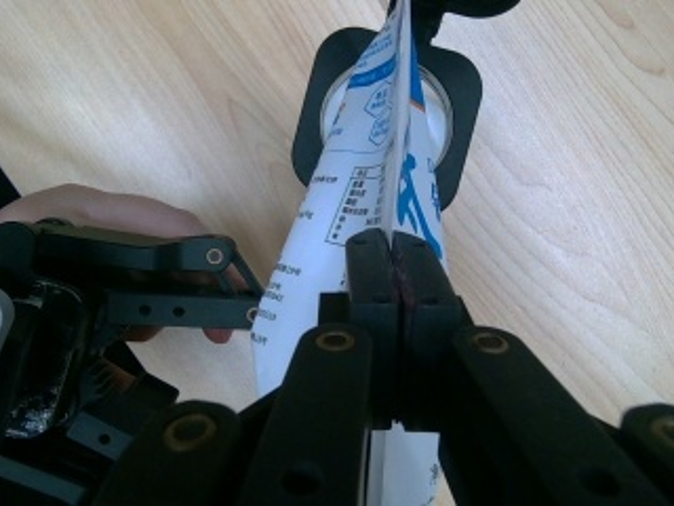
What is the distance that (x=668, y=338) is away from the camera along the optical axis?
0.904 ft

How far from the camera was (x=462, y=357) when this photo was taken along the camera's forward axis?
6.9 centimetres

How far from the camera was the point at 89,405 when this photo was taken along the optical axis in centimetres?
14.8

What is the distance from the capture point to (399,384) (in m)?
0.083

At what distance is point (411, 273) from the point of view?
0.291 ft

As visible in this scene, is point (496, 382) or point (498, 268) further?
point (498, 268)

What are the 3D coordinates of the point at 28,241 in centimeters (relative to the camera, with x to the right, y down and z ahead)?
(-8.9, -0.3, 13.4)

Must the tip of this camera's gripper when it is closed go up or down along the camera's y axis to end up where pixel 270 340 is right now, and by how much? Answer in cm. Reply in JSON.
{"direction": "down", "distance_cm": 1.9}

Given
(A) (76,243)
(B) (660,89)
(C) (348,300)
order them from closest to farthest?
(C) (348,300) → (A) (76,243) → (B) (660,89)

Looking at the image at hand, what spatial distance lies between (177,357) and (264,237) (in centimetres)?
9.2

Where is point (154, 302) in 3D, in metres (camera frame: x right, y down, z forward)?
(-0.056, 0.015, 0.143)

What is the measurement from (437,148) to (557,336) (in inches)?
6.10

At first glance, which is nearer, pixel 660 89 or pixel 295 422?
pixel 295 422

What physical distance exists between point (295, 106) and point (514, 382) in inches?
9.60

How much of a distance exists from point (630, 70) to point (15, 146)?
1.237 feet

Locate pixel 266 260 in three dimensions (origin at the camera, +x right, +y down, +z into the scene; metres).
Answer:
(-0.043, 0.004, 0.281)

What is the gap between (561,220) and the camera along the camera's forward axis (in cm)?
27.4

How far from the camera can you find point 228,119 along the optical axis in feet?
0.913

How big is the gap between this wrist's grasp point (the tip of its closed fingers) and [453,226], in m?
0.176

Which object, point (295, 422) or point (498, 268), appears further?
point (498, 268)

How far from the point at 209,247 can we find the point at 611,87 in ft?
0.853

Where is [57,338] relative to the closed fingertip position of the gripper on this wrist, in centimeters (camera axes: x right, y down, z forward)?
(-9.4, 1.9, 2.4)

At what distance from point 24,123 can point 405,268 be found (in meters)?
0.293

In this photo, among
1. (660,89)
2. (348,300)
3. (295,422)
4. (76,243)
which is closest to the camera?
(295,422)

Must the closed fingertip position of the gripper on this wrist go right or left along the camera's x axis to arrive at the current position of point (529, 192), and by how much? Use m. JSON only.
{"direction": "right", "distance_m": 0.106}

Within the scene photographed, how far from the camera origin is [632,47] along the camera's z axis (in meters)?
0.268

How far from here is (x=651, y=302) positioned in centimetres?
27.5
